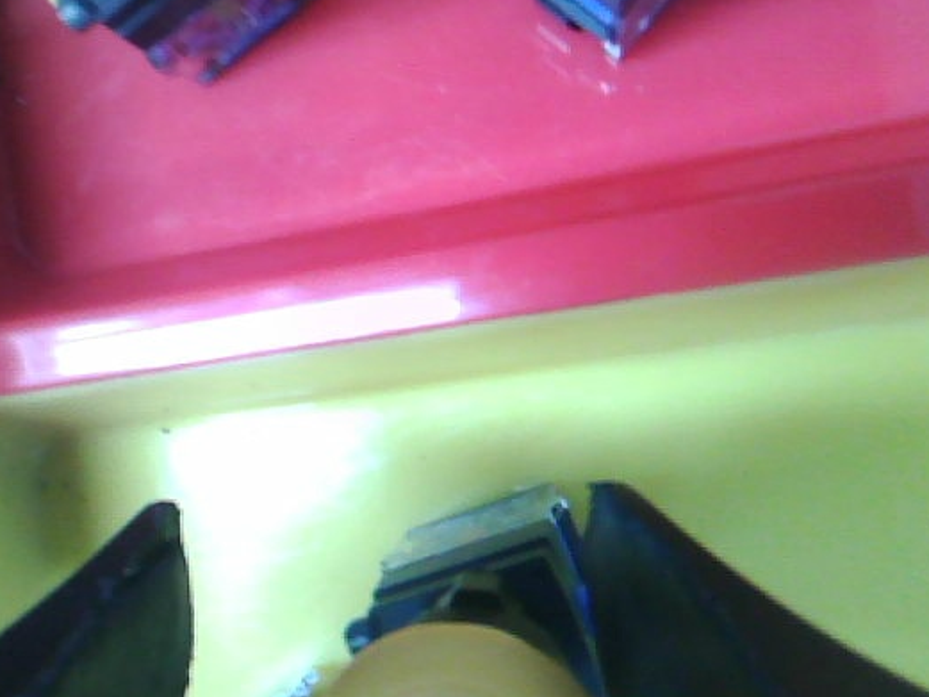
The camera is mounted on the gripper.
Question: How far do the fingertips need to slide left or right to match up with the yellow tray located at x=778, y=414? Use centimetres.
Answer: About 7.4 cm to the right.

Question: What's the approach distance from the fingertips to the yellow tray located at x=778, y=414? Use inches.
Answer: 2.2 in in the pointing direction.

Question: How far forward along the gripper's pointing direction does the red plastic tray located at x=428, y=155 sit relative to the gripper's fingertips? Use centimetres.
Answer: Something like 8.5 cm.

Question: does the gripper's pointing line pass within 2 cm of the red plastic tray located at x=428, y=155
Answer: No.

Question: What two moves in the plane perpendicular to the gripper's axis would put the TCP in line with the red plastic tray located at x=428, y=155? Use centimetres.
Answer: It's 0.7 cm to the right and 3.9 cm up.

